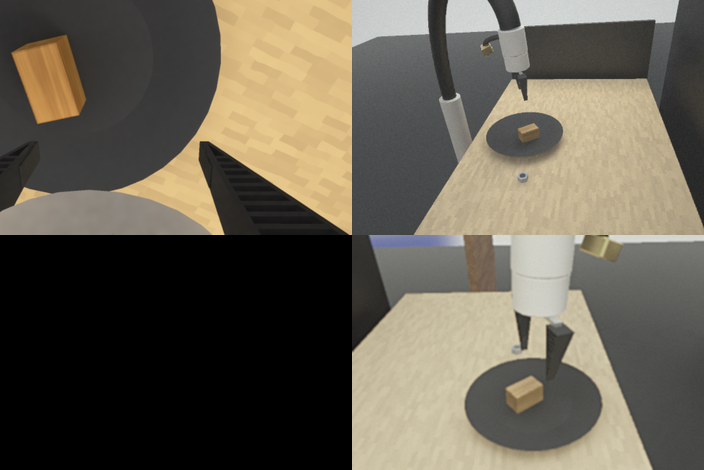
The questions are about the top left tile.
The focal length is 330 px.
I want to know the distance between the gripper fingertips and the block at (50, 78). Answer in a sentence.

Right now, the block at (50, 78) is 10.6 centimetres from the gripper tips.

